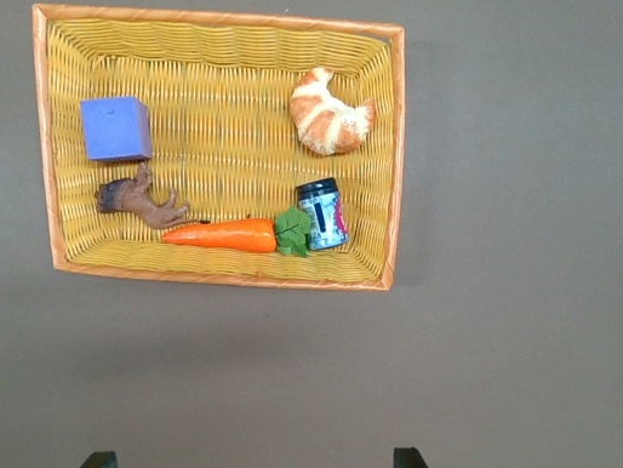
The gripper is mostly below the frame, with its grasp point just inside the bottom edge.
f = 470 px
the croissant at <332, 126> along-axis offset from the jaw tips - 38.0 cm.
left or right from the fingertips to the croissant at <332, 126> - Right.
